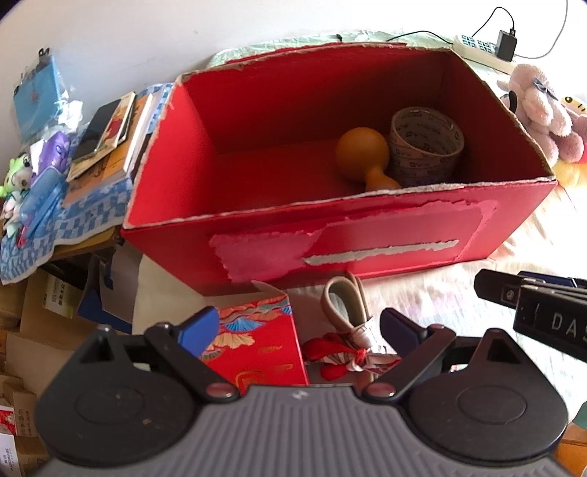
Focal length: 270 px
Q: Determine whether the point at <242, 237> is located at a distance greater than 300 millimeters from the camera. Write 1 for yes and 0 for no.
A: 0
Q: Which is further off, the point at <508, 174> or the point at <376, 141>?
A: The point at <376, 141>
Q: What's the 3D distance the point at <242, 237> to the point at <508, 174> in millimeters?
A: 217 millimeters
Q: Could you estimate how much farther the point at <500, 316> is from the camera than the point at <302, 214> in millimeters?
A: 71 millimeters
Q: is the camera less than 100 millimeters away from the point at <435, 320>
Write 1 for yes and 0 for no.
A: 0
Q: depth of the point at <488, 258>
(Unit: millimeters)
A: 233 millimeters
